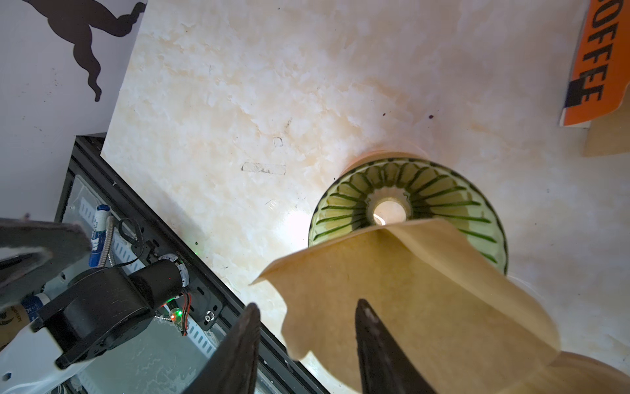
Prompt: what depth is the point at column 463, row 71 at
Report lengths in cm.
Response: Approx. 21.9 centimetres.

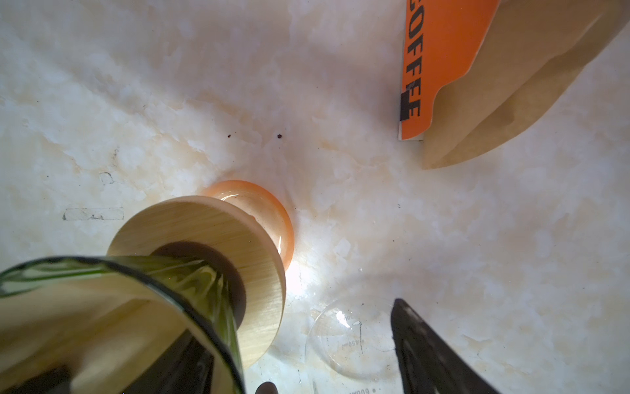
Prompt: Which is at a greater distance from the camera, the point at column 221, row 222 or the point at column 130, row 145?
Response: The point at column 130, row 145.

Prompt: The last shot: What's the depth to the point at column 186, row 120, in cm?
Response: Approx. 20.5 centimetres.

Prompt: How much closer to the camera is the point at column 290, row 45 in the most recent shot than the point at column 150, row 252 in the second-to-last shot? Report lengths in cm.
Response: 18.9 centimetres.

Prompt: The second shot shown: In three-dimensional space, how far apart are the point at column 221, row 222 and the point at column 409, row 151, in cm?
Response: Approx. 16.4 centimetres.

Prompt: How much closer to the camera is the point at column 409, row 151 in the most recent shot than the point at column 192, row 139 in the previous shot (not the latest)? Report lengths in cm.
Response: 14.3 centimetres.

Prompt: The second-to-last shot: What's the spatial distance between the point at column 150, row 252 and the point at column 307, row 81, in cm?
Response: Approx. 36.6 centimetres.

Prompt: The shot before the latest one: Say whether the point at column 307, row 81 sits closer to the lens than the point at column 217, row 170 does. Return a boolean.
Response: True

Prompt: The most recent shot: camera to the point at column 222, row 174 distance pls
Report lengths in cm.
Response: Approx. 21.1 centimetres.

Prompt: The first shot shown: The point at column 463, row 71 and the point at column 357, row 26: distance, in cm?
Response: Approx. 11.8 centimetres.

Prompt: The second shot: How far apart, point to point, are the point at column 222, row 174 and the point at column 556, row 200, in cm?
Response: Approx. 30.0 centimetres.

